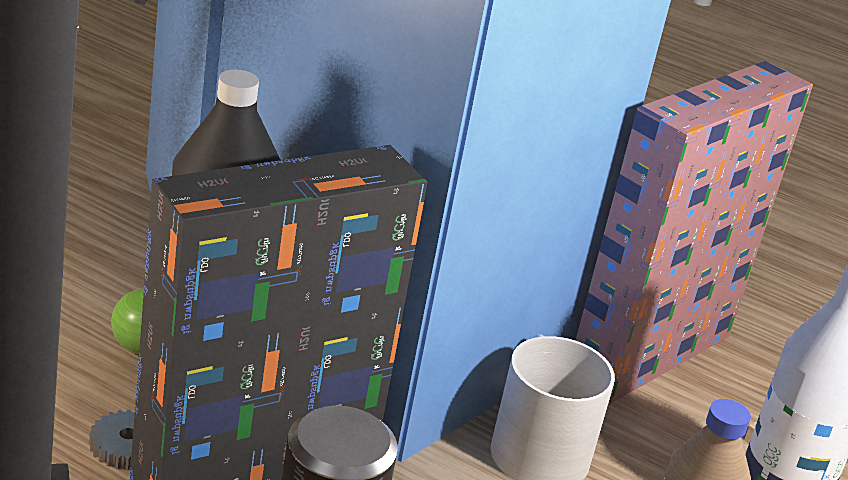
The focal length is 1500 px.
Give me the direct distance from the box at pixel 268,306 to point 441,335. Report lengths in feet.
0.6
Report the depth value at point 67,50. Report lengths in feet.
2.2
How far are point 141,425 and point 67,50 from each other? Report lengths in feet.
1.7
What's the straight distance from the mug at pixel 546,421 over to point 717,8? Report lengths in feet.
3.9
